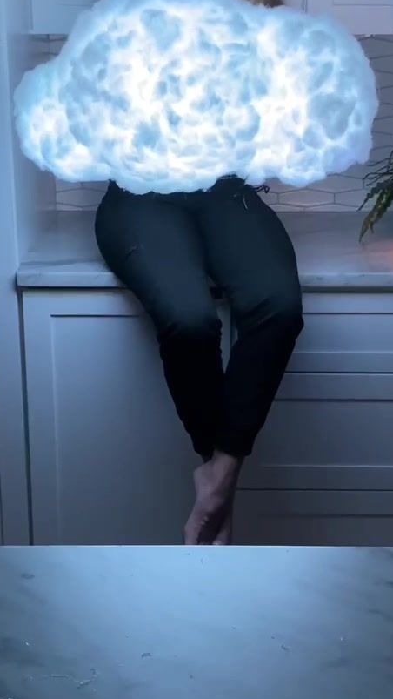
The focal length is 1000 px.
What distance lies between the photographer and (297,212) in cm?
263

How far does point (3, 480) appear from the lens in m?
2.26

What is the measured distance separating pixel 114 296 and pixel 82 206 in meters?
0.58

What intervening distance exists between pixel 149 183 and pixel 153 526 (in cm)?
146

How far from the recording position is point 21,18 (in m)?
2.12

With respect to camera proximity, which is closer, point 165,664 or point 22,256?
point 165,664

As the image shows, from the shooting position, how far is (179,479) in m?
2.25

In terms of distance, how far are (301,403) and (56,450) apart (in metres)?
0.56

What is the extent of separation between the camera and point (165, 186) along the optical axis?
37.5 inches

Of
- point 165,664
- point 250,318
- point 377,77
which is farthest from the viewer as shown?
point 377,77

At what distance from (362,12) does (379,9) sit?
39 millimetres

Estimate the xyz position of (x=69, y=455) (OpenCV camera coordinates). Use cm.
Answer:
(-28, 24, 224)

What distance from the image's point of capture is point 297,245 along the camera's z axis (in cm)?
232

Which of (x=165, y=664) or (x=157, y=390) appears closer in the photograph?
(x=165, y=664)

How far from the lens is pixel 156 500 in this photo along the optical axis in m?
2.27

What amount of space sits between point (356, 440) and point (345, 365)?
0.59 ft

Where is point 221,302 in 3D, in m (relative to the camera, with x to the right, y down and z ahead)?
(0.05, -0.10, 2.09)

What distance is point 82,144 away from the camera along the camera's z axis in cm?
93

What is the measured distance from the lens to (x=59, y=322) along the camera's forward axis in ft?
7.02

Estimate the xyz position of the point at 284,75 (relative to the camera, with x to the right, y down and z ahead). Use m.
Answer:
(0.08, -0.24, 0.88)

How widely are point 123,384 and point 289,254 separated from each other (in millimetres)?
462

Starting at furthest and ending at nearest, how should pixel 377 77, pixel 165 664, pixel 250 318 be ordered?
pixel 377 77
pixel 250 318
pixel 165 664
